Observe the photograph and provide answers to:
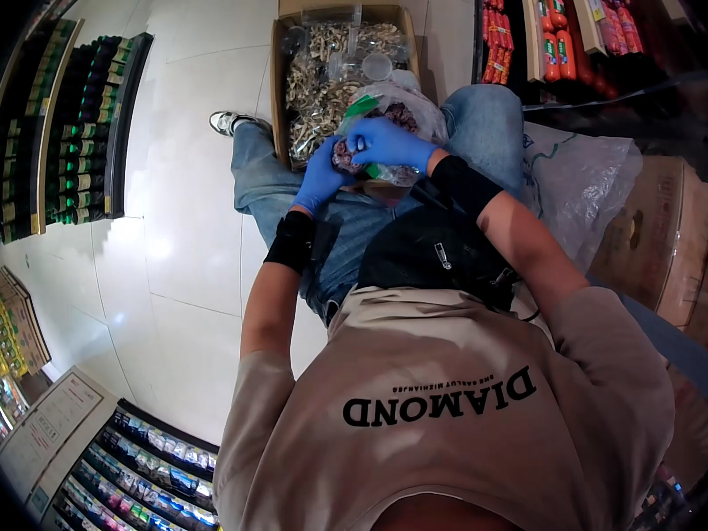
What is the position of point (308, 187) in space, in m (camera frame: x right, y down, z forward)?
(-0.085, -0.145, 0.492)

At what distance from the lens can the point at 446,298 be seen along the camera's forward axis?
1.087ft

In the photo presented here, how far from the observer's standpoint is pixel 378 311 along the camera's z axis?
1.190 ft

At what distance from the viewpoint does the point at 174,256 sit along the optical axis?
1.151m

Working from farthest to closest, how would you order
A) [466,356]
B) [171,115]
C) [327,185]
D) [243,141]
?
1. [171,115]
2. [243,141]
3. [327,185]
4. [466,356]

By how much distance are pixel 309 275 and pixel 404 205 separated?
8.37 inches

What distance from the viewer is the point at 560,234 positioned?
348 mm

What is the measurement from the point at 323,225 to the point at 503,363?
1.222ft

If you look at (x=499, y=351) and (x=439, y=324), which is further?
(x=439, y=324)

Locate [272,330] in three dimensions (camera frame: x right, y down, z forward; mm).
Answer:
(-117, 94, 372)

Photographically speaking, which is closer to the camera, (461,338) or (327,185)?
(461,338)

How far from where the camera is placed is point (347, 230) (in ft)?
1.621

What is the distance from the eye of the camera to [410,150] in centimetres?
40.1

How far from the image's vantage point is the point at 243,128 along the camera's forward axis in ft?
2.508

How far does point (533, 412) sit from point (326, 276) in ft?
1.278

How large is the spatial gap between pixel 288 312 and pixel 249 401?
0.561 ft

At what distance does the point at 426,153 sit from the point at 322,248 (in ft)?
0.774

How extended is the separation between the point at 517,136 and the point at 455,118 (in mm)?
141

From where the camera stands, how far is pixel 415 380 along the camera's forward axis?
0.258 metres

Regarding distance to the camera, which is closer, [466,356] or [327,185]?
[466,356]

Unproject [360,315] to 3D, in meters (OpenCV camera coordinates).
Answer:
(0.009, 0.070, 0.378)

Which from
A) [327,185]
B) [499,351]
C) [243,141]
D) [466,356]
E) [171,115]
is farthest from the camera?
[171,115]

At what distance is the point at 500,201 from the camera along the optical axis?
341mm
